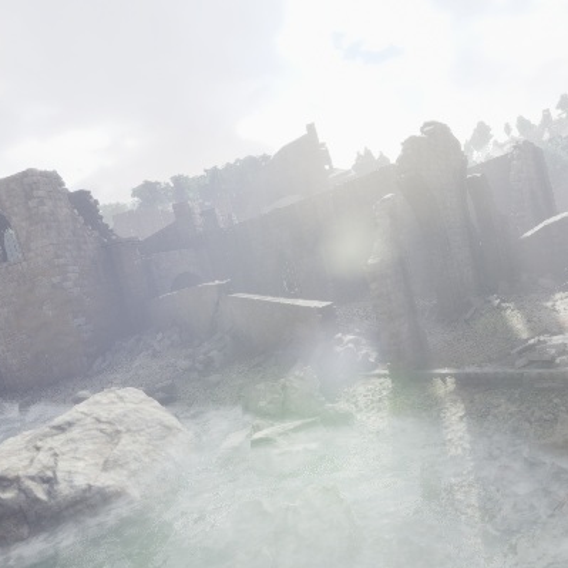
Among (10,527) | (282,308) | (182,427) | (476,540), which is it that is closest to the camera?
(476,540)

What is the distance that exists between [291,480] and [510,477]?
5690mm

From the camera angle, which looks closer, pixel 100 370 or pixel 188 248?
pixel 100 370

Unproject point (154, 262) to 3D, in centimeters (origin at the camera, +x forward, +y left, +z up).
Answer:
(3145, 823, 135)

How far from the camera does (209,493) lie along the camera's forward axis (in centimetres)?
1298

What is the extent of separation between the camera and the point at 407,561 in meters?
8.13

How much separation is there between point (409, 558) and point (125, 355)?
2069 centimetres

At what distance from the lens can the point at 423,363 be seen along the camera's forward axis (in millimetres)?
14207

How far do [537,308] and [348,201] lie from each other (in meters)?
14.2

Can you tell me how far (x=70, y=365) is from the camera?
26.9 m

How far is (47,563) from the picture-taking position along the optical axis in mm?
10711

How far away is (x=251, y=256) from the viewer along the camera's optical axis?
3401 cm

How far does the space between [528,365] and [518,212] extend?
1562 centimetres

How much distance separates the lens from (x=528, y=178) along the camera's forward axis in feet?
84.8

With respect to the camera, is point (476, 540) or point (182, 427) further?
point (182, 427)

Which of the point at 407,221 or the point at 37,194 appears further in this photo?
the point at 37,194

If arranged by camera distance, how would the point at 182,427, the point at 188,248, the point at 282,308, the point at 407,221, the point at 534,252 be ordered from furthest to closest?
the point at 188,248
the point at 407,221
the point at 534,252
the point at 282,308
the point at 182,427

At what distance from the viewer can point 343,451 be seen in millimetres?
11895

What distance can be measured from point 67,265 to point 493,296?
22339 mm

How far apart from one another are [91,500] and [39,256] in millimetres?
18988

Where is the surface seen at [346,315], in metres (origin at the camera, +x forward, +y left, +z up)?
(22.36, -3.21, -1.57)

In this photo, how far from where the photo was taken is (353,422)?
1289 centimetres

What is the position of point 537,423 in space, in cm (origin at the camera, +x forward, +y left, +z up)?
(948, -572, -315)
